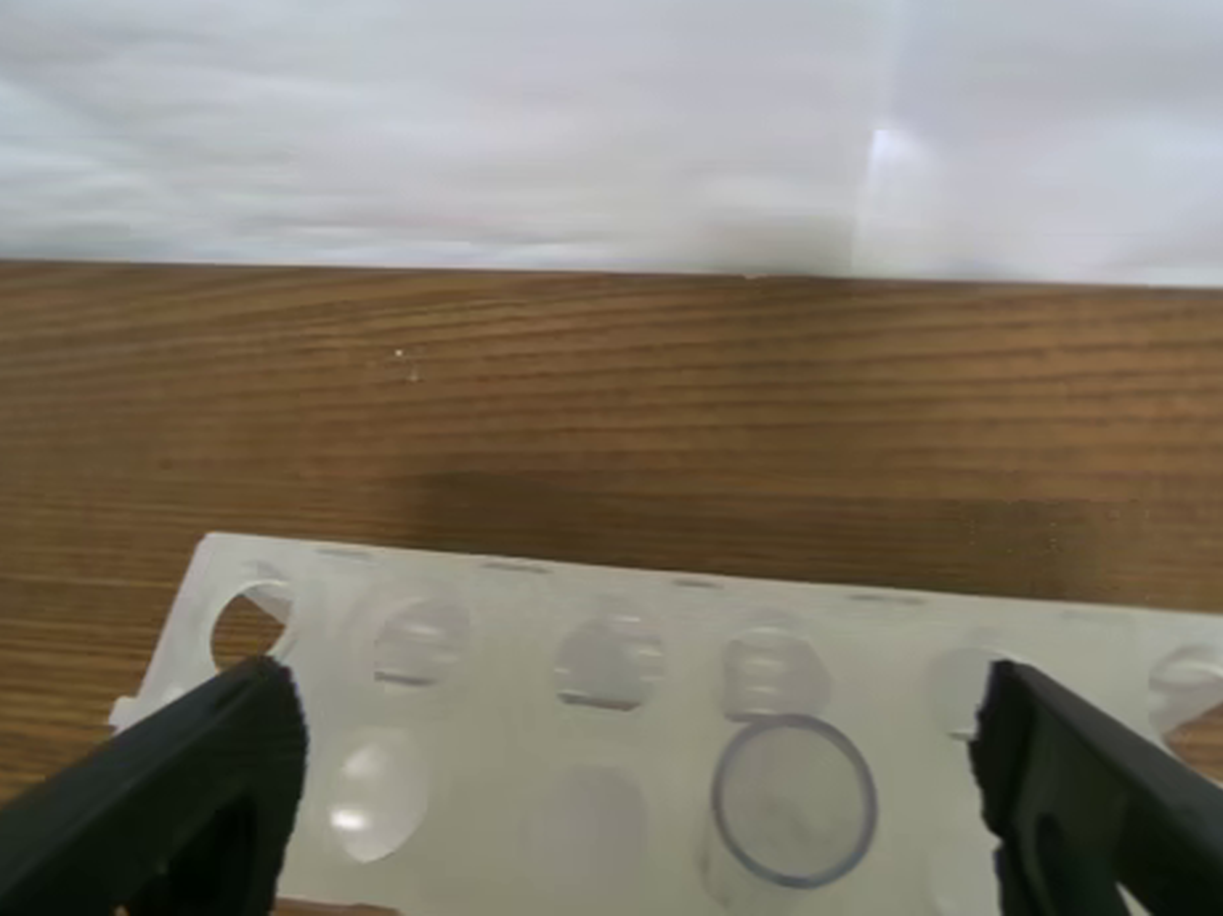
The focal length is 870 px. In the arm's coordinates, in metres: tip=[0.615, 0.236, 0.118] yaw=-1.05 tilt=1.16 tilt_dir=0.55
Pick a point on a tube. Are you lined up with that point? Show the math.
Tube: pixel (794, 800)
Where the gripper would land if lowered vertically: (673, 776)
Offset right in the image ≈ 0.018 m
Offset up in the image ≈ -0.003 m
Image right, in the arm's axes = (cos(yaw), sin(yaw)) = (cos(-1.05), sin(-1.05)) = (0.498, -0.867)
Image up, in the arm's axes = (-sin(yaw), cos(yaw)) = (0.867, 0.498)
Move = offset right × image right + offset up × image up = 0.018 × (0.498, -0.867) + (-0.003) × (0.867, 0.498) = (0.006, -0.017) m
New position = tip + move = (0.615, 0.236) + (0.006, -0.017) = (0.621, 0.219) m
Distance to move = √(0.006² + (-0.017)²) = 0.018 m
Lined up (within 0.02 m)? 0.018 < 0.02, so yes
